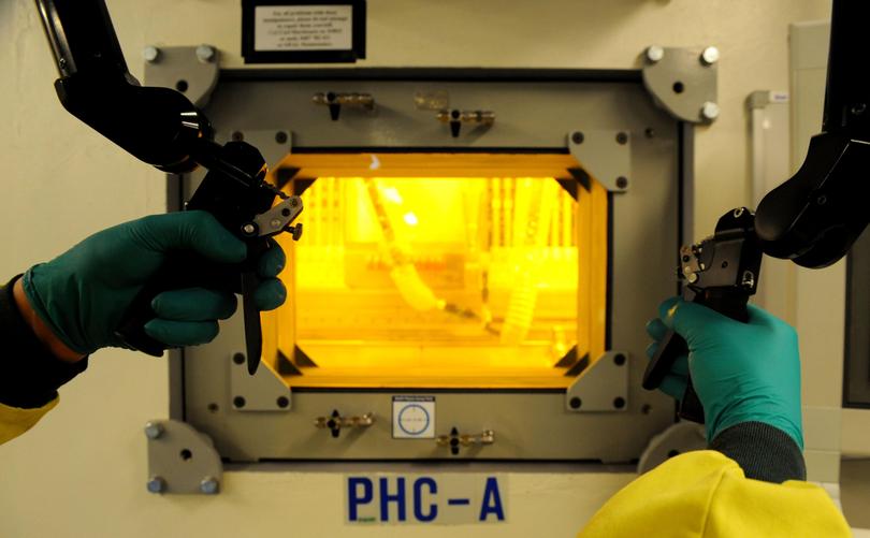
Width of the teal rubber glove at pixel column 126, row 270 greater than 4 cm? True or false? True.
